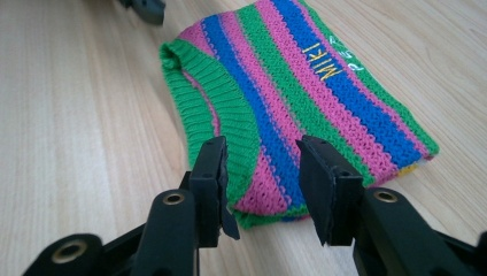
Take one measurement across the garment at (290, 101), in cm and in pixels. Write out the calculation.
Actual size ≈ 12.8 cm
Edges: (188, 144), (366, 70)
Apparent size = √((366 - 188)² + (144 - 70)²) = 193 px
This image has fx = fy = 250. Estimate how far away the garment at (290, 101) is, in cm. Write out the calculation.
Depth = focal length × actual size / apparent size = 250 × 12.8 / 193 = 16.6 cm
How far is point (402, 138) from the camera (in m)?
0.130
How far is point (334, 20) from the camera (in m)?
0.237
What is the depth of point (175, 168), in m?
0.151
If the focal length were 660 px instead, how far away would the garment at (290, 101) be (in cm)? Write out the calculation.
Depth = focal length × actual size / apparent size = 660 × 12.8 / 193 = 43.8 cm
